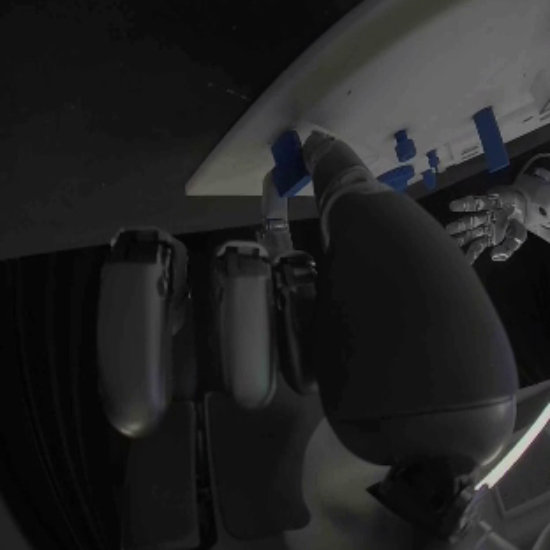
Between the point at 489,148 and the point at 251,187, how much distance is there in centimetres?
18.9

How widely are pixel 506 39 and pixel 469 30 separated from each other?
30mm

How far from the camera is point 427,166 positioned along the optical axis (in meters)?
0.280

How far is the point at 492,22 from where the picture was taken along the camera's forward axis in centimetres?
3.9

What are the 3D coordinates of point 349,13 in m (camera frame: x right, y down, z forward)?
(0.025, -0.079, 0.062)

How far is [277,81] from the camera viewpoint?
0.304ft

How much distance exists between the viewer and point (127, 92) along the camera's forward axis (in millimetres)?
78

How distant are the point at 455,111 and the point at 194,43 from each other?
0.151m

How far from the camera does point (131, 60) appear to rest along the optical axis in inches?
2.57

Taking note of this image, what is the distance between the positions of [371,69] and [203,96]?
0.075 metres

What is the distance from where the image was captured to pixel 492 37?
1.81 inches

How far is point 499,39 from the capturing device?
0.151ft

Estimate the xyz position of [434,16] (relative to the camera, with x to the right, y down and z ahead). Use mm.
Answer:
(49, -66, 44)

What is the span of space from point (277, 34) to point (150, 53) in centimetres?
4.9

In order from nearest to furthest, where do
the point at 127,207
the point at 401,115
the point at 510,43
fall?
the point at 510,43 < the point at 401,115 < the point at 127,207

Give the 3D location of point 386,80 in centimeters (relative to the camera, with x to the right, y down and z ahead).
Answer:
(4.4, -6.3, 7.4)

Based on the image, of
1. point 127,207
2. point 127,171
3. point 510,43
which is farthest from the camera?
point 127,207

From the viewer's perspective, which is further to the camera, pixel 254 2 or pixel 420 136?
pixel 420 136

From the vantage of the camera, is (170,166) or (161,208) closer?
(170,166)

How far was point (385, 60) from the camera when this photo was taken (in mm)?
63

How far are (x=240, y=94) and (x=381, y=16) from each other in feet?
0.229

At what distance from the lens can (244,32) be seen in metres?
0.068

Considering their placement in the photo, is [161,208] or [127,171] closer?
[127,171]
